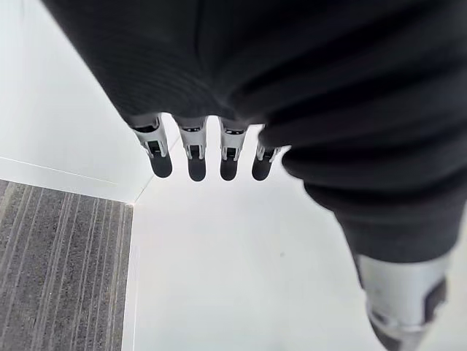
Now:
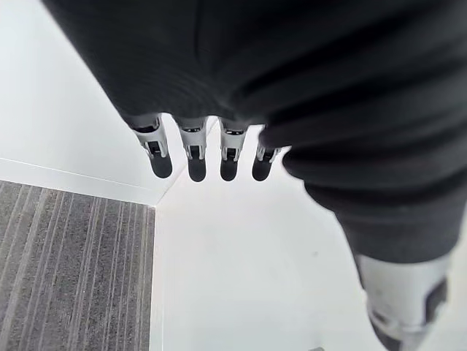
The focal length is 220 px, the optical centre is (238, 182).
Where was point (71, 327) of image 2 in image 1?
[35, 332]
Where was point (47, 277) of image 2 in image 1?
[10, 277]
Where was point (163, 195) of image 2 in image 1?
[141, 193]
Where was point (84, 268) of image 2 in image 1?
[51, 268]
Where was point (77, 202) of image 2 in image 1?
[47, 197]
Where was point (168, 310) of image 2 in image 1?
[140, 314]
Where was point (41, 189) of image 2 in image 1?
[7, 183]
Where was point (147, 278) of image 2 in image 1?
[122, 279]
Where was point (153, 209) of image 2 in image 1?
[131, 207]
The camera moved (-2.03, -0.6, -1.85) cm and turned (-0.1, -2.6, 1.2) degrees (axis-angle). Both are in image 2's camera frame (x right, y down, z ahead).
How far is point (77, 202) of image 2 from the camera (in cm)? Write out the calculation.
In image 1: (47, 197)
Lens distortion: small
With the camera's turn undone = (47, 197) rotated by (0.1, 2.6, -1.2) degrees = (64, 200)
Parallax in x = 64 - 77 = -13 px
Pixels from centre = 64 - 238 = -174 px
Depth = (focal length * move right - pixels from centre * move ahead) / parallax = (220 * (-2.03) - (-174) * (-1.85)) / (-13) = (-446.6 - 321.9) / (-13) = -768.5 / (-13) = 59.1 cm
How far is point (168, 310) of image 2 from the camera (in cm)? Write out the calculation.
In image 1: (140, 314)
Lens distortion: small
With the camera's turn undone = (140, 314) rotated by (0.1, 2.6, -1.2) degrees = (155, 313)
Parallax in x = 155 - 168 = -13 px
Pixels from centre = 155 - 238 = -83 px
Depth = (focal length * move right - pixels from centre * move ahead) / parallax = (220 * (-2.03) - (-83) * (-1.85)) / (-13) = (-446.6 - 153.55) / (-13) = -600.15 / (-13) = 46.2 cm
